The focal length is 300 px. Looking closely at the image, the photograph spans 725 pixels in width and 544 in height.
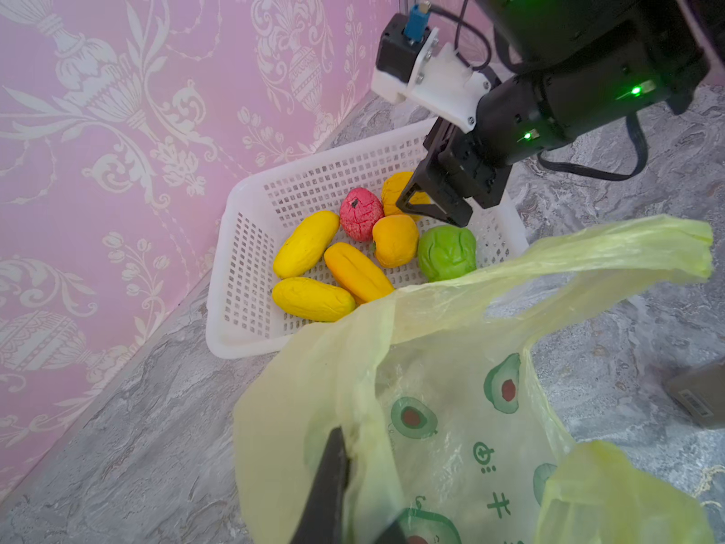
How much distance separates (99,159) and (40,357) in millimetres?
264

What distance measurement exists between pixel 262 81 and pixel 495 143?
0.415 metres

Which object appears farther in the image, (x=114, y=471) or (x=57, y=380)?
(x=57, y=380)

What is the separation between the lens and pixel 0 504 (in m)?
0.410

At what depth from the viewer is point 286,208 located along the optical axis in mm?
471

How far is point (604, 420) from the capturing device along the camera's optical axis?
1.024 ft

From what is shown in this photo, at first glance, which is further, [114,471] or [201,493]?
[114,471]

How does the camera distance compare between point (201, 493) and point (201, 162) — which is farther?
point (201, 162)

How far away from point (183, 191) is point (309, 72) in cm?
30.5

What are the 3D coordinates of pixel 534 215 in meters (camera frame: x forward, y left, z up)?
(0.438, -0.239, 0.075)

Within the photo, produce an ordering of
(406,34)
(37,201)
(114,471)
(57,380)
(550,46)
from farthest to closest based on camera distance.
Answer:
(57,380) > (114,471) > (37,201) > (406,34) > (550,46)

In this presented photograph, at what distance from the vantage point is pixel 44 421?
427 millimetres

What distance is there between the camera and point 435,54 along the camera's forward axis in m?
0.251

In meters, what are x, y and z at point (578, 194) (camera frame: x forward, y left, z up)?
(0.438, -0.299, 0.101)

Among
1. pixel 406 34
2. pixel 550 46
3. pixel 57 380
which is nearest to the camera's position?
pixel 550 46

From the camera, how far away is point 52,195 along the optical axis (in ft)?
1.109

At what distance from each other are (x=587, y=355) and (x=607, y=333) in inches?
1.34

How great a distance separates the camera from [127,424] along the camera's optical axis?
1.384 ft

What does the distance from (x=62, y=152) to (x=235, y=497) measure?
1.382 feet

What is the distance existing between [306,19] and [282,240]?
354 mm

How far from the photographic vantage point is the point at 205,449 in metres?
0.381

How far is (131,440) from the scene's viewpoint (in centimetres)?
40.9

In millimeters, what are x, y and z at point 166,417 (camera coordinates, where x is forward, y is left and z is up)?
(414, 274, -189)
